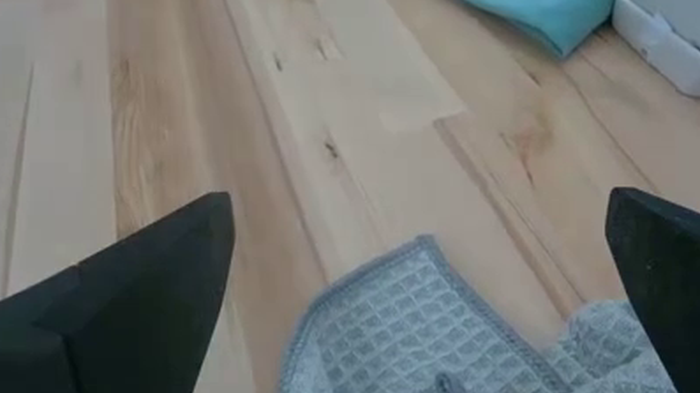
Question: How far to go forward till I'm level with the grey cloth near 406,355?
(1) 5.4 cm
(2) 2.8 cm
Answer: 1

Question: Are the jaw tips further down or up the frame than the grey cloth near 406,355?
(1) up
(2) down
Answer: 1

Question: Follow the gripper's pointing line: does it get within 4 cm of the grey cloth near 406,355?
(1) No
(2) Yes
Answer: 1

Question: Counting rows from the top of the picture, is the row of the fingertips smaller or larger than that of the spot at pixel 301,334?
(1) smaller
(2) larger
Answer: 1

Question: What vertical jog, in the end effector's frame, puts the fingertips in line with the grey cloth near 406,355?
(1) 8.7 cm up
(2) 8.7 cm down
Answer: 2

